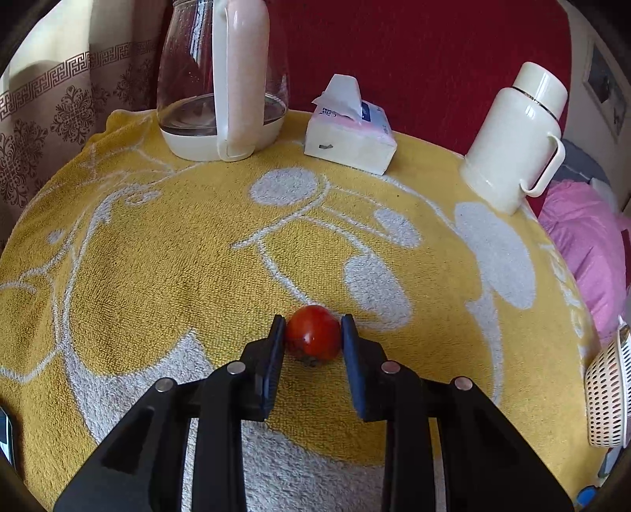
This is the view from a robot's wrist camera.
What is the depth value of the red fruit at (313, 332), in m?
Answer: Close to 0.11 m.
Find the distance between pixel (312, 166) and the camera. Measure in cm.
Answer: It's 23 cm away.
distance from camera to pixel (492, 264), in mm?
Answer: 194 mm or so.
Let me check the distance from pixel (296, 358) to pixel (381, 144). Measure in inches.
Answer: I get 8 in.
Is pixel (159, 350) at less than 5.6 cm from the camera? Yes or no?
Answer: no
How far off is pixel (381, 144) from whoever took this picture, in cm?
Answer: Looks like 22 cm.
